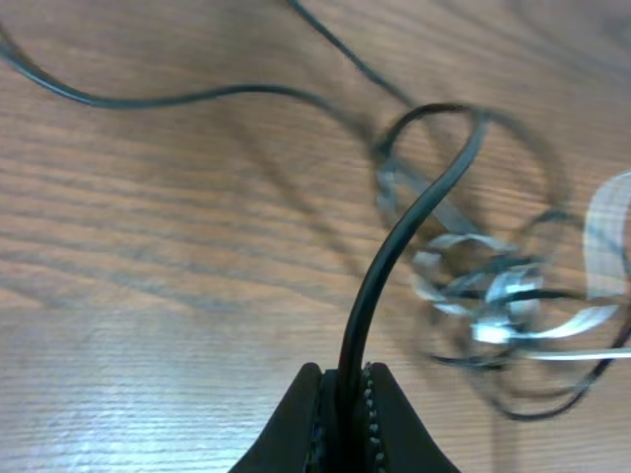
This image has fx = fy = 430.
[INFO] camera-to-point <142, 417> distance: 23.5 centimetres
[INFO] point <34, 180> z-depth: 23.2 centimetres
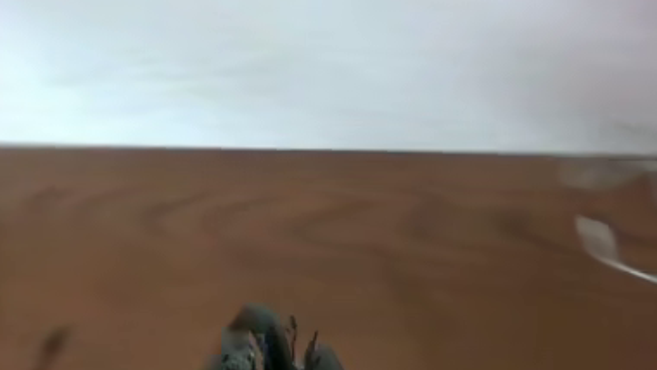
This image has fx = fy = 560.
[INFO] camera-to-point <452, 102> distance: 56.7 centimetres
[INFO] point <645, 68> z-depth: 48.7 centimetres
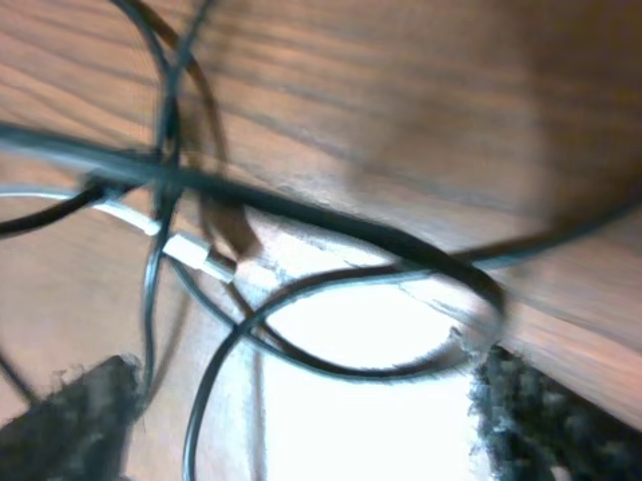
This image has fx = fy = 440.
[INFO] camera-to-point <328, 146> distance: 13.9 centimetres
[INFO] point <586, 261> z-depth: 12.1 centimetres
